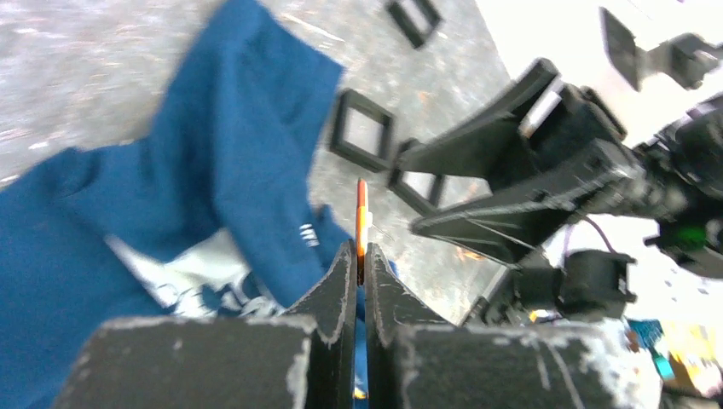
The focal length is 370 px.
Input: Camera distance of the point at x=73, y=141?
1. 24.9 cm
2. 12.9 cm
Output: 1.
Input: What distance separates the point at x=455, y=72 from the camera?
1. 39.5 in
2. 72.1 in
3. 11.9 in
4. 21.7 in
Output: 4.
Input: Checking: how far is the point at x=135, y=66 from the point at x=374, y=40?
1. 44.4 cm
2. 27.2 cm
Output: 2.
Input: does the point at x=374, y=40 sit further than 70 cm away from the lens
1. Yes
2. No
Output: 2.
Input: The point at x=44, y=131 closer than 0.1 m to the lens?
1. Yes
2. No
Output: 2.
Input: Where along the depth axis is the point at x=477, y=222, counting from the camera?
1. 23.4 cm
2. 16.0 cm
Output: 1.
